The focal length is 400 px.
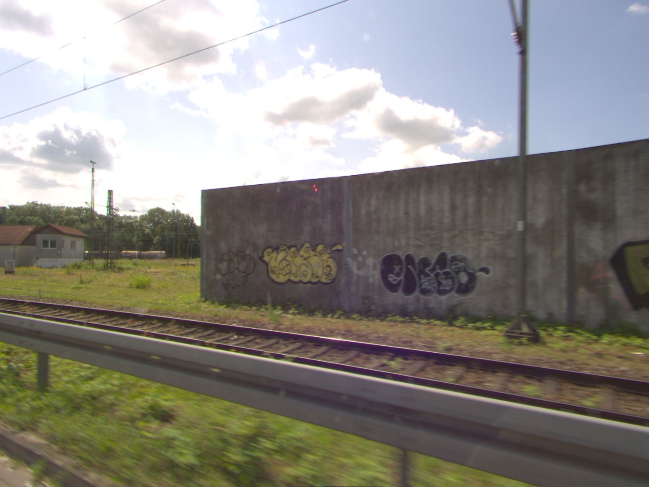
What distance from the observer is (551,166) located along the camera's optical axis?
9.21m

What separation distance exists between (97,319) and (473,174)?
10.9m

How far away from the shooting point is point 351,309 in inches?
475

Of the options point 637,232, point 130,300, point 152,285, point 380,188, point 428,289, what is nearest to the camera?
point 637,232

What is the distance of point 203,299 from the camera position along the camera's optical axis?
14800 millimetres

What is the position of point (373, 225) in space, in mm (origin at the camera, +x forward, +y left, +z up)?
(11810, -1465, 509)

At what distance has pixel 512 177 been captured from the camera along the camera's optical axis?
9.71 meters

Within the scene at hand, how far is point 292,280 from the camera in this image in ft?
43.1

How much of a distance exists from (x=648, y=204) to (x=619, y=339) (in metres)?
2.77

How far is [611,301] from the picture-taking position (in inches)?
332

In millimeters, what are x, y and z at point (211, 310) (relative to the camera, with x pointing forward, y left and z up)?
(12605, 3518, -2027)

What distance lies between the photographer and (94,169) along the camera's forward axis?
4872 cm

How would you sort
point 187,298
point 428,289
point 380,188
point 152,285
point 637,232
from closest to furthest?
1. point 637,232
2. point 428,289
3. point 380,188
4. point 187,298
5. point 152,285

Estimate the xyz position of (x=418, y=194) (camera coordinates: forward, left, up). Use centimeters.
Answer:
(1102, -263, 130)

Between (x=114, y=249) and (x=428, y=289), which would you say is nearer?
(x=428, y=289)

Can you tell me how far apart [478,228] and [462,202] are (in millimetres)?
796

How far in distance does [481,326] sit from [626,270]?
10.5ft

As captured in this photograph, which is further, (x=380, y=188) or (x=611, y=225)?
(x=380, y=188)

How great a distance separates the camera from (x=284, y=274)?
13321mm

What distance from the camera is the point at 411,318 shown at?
10.7 meters

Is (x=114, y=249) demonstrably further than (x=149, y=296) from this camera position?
Yes

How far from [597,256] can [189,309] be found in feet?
36.7

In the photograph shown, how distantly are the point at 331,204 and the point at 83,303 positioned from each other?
9.32 meters
